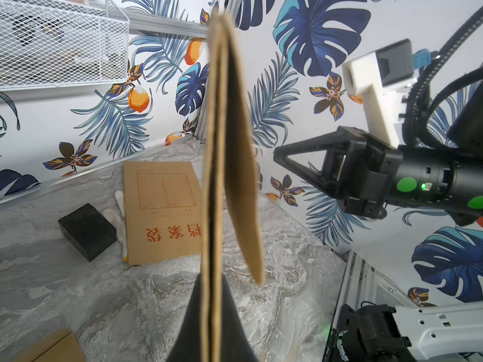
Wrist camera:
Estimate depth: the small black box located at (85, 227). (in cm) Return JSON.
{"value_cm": 44.5}
